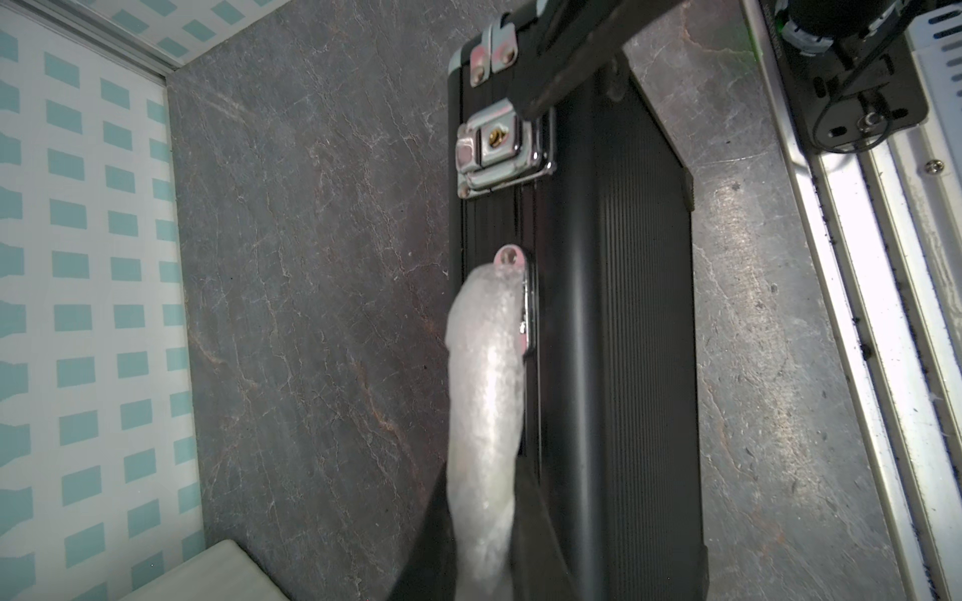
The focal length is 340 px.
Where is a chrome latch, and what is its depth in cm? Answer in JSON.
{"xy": [502, 146], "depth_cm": 11.5}
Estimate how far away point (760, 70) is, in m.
0.275
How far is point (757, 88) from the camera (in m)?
0.275
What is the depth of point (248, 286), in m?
0.437
